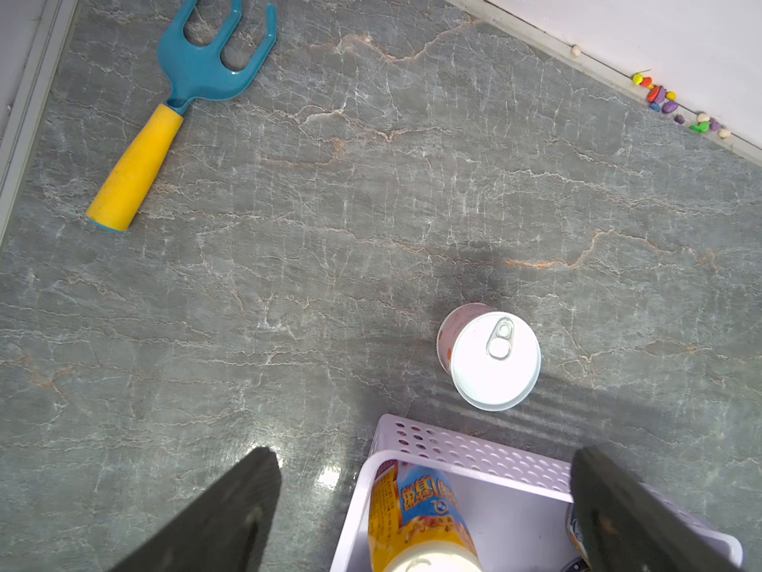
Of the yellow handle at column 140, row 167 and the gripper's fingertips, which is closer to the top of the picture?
The yellow handle at column 140, row 167 is closer to the top edge than the gripper's fingertips.
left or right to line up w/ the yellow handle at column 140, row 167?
Left!
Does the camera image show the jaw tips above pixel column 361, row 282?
No.
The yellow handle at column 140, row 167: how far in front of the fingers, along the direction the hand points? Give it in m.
Roughly 0.202 m ahead of the tips.
